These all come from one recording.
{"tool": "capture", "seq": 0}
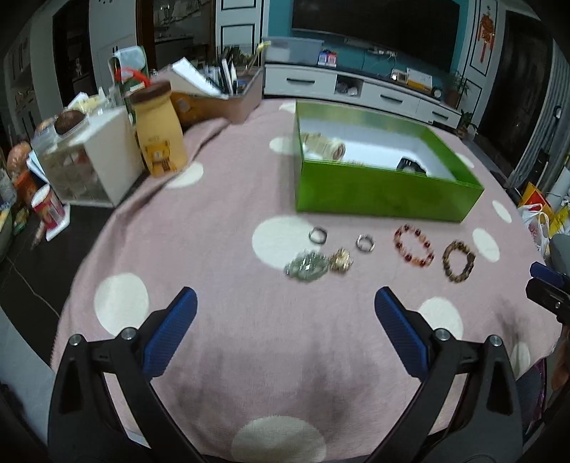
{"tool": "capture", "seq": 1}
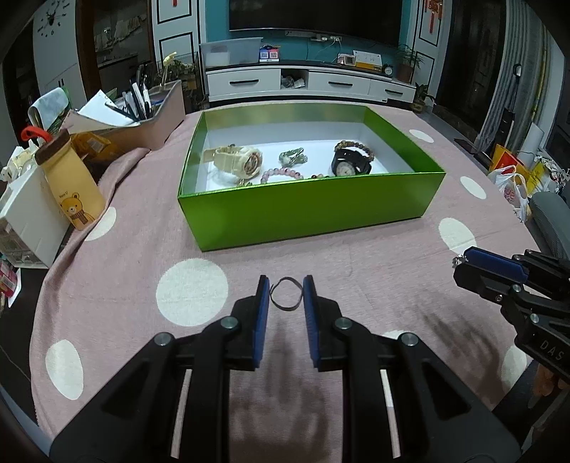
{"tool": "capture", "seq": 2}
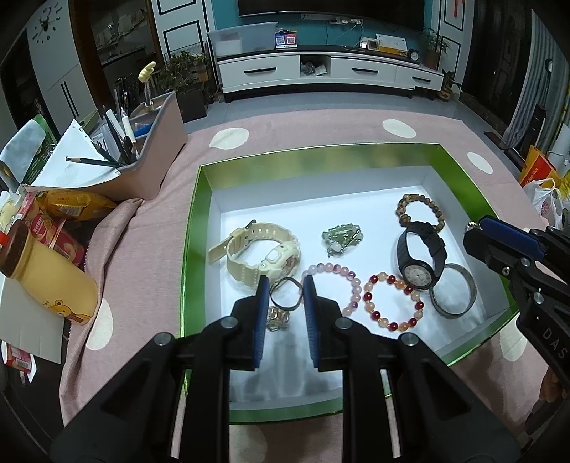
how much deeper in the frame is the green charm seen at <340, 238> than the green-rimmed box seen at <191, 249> The green charm seen at <340, 238> is farther by 0.057 m.
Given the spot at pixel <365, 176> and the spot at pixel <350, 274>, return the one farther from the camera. The spot at pixel <365, 176>, I'd say.
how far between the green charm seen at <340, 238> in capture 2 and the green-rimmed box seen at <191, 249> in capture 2 They're about 0.132 m apart.
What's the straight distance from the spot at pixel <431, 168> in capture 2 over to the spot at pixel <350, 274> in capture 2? I get 0.179 m.
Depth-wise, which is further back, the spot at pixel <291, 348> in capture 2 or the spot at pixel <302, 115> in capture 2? The farther one is the spot at pixel <302, 115> in capture 2.
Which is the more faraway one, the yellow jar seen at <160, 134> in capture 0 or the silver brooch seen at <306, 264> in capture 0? I'd go with the yellow jar.
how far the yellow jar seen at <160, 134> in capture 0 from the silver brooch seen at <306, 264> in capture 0 It comes to 0.256 m.
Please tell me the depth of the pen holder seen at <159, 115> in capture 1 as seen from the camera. Approximately 0.324 m.
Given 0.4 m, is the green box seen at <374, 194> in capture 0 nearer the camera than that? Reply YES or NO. YES
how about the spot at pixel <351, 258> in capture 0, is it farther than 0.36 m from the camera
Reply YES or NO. NO
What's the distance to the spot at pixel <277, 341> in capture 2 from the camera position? Looks like 0.164 m.
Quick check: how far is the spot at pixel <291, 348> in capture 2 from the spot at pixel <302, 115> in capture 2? Just about 0.381 m.
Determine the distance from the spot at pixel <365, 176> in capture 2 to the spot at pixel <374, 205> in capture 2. They're about 0.037 m apart.
